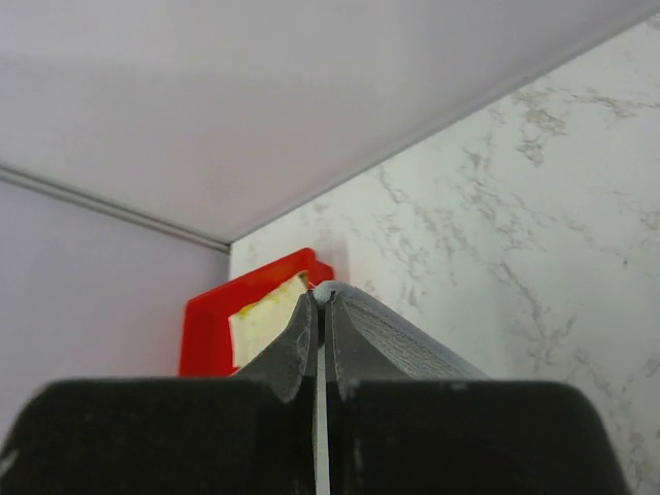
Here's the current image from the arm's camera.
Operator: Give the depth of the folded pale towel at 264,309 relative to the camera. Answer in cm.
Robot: 83.7 cm
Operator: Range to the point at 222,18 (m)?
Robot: 0.507 m
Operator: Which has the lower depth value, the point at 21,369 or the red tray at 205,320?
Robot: the point at 21,369
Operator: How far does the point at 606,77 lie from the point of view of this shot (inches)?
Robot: 20.3 in
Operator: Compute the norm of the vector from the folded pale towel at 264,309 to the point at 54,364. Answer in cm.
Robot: 40.1 cm
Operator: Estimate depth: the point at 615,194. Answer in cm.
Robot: 47.0 cm
